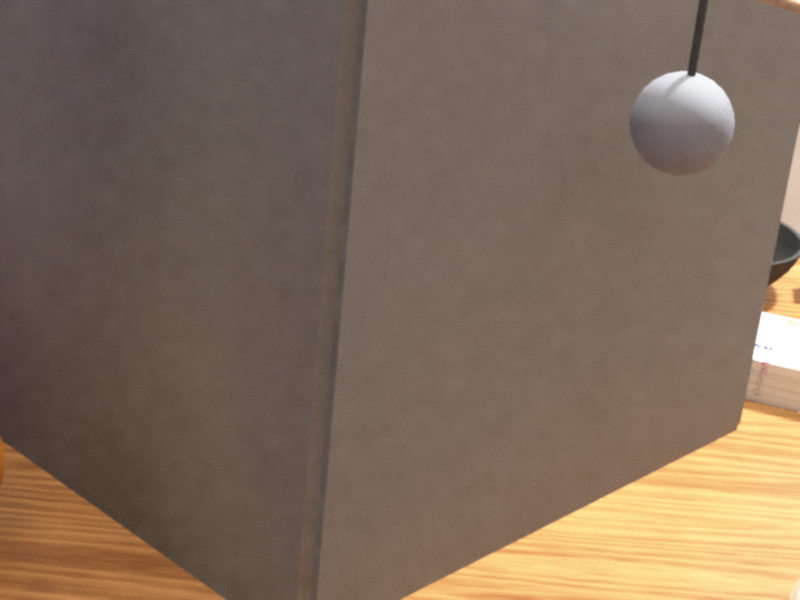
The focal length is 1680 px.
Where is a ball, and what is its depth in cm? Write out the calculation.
Pixel: (682, 123)
Edge pixels: (630, 124), (734, 124)
Span in the image = 734 − 630 = 104 px
True span ≈ 4.2 cm
Distance from the camera = focal length × true span / span in the image = 1680 × 4.2 / 104 = 67.8 cm
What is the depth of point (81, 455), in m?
0.812
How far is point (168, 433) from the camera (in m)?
0.755
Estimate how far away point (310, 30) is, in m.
0.626
